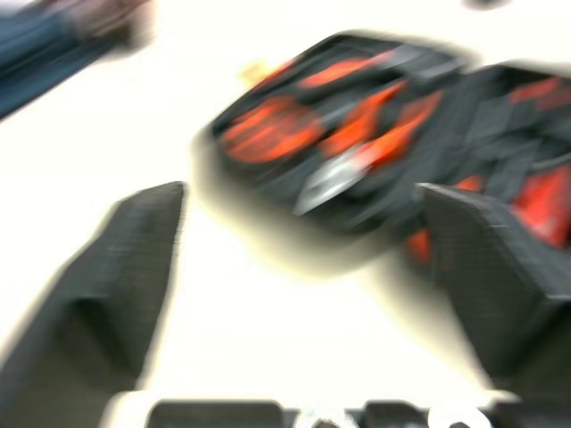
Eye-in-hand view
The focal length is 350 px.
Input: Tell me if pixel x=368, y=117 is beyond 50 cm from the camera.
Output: no
